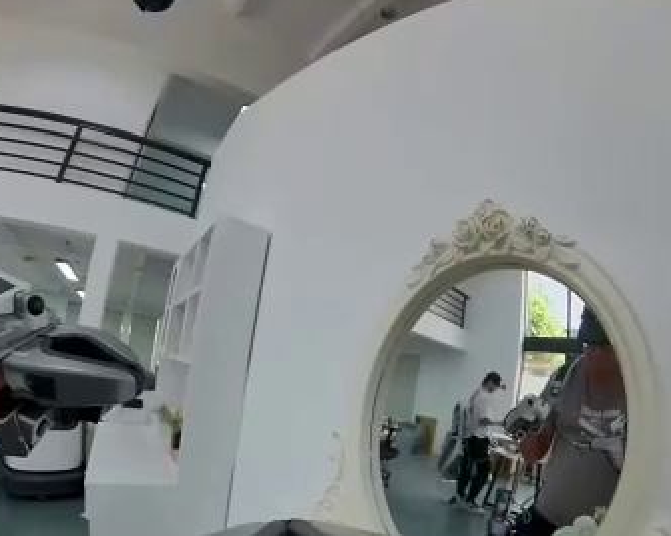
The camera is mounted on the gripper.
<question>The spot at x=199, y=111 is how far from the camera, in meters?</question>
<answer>4.619m.</answer>
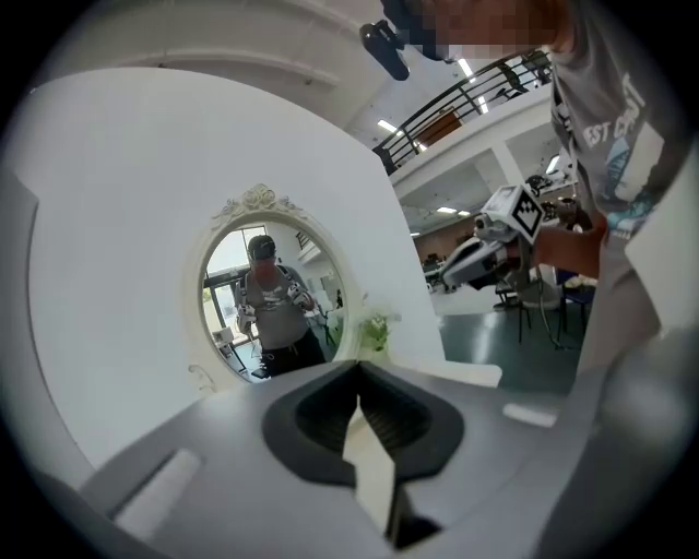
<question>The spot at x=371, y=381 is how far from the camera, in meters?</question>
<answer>0.091m.</answer>
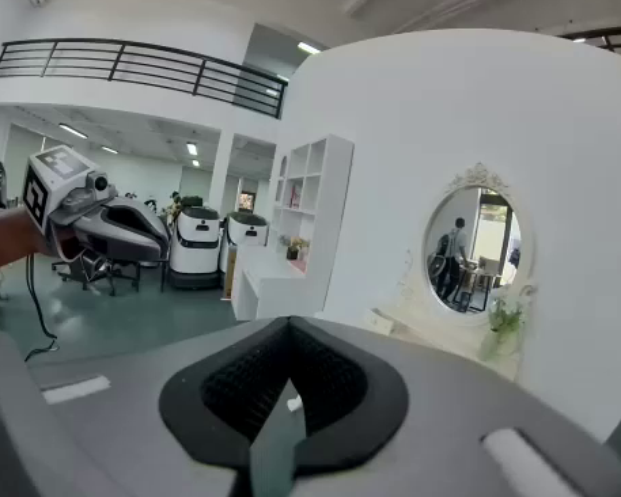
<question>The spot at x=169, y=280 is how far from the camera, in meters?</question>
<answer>2.485m.</answer>
